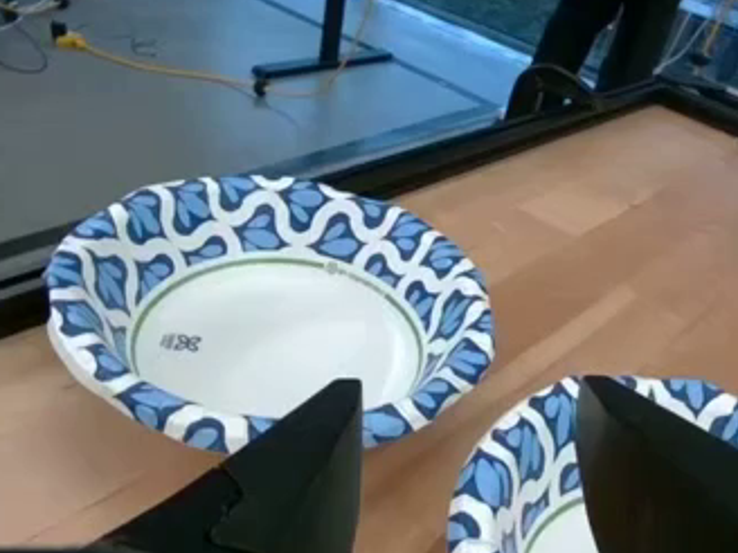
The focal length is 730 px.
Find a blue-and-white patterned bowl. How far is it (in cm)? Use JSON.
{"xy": [277, 257], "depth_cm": 36.7}
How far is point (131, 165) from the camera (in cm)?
205.9
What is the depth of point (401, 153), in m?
0.49
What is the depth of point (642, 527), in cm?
8.1
